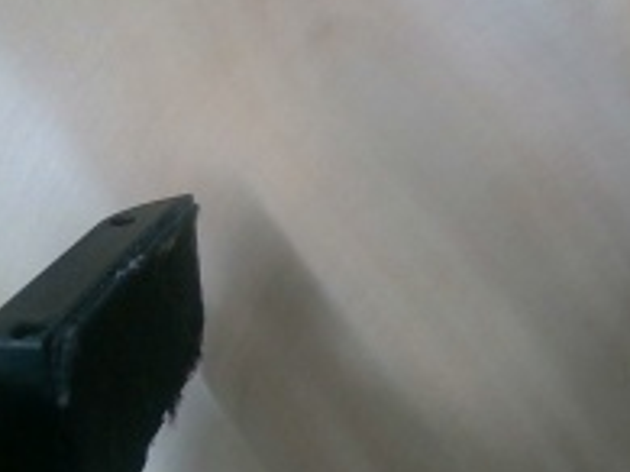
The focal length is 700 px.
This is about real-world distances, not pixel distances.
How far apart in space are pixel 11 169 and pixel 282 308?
5.2cm

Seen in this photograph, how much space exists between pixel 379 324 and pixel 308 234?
0.019 m

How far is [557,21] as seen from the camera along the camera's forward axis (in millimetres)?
115

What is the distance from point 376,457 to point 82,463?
49 mm

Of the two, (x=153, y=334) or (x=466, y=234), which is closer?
(x=153, y=334)

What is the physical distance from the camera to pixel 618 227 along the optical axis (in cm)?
10.7

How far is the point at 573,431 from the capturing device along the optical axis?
102 millimetres

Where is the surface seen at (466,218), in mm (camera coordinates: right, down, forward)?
(25, -3, 111)

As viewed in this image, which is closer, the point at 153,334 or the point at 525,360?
the point at 153,334

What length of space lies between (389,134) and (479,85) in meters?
0.017

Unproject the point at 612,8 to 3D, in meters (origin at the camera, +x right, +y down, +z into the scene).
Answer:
(0.051, -0.039, 0.114)

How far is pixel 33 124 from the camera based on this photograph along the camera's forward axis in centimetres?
12.6

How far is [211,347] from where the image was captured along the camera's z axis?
11.4cm

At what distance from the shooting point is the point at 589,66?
0.369 feet

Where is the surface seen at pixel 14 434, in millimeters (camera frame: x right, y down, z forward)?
(-27, 18, 68)

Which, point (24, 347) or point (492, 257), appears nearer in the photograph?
point (24, 347)

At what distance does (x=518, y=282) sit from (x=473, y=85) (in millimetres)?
34

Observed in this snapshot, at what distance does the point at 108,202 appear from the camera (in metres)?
0.121

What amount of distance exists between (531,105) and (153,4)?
69mm

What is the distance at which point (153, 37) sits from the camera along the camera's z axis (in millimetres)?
126

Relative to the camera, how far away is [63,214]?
4.79 inches
